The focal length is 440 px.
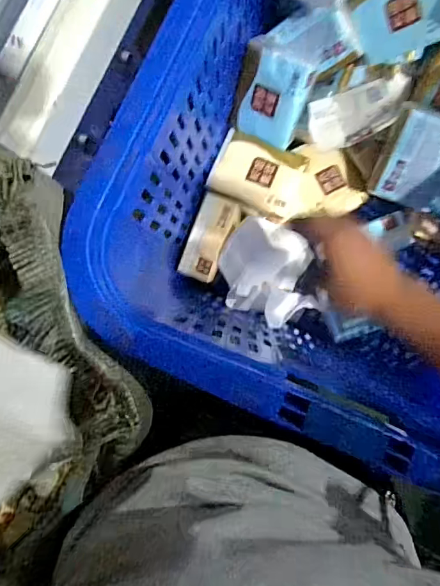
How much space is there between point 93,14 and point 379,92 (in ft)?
1.22

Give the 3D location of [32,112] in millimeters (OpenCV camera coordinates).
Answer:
(-154, -150, 353)

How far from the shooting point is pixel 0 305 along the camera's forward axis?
1.117 feet

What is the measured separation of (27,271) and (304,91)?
40.3 cm

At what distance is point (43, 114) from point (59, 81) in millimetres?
33

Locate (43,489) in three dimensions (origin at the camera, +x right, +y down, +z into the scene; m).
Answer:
(-0.138, 0.152, 0.380)

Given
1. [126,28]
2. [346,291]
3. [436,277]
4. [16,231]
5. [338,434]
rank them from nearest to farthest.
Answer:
[16,231] → [338,434] → [346,291] → [126,28] → [436,277]

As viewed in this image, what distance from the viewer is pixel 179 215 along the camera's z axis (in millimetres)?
543

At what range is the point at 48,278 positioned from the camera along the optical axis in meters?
0.30

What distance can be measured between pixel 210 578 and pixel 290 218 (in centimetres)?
45.8

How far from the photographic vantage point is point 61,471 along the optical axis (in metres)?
0.39

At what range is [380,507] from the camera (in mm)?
353

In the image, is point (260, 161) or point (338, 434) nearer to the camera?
point (338, 434)

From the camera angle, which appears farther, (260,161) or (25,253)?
(260,161)

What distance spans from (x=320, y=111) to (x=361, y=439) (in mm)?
400

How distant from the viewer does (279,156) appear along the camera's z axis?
0.56 meters

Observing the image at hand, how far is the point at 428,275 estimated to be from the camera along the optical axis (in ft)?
2.21

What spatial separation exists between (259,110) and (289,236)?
174 millimetres

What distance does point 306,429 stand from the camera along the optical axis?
0.33m

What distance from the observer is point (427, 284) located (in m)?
0.68

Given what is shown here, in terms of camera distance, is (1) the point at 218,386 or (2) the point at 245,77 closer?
(1) the point at 218,386

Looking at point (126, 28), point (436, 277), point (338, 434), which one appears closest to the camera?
point (338, 434)

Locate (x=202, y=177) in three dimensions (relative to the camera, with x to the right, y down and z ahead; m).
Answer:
(-0.023, -0.153, 0.564)
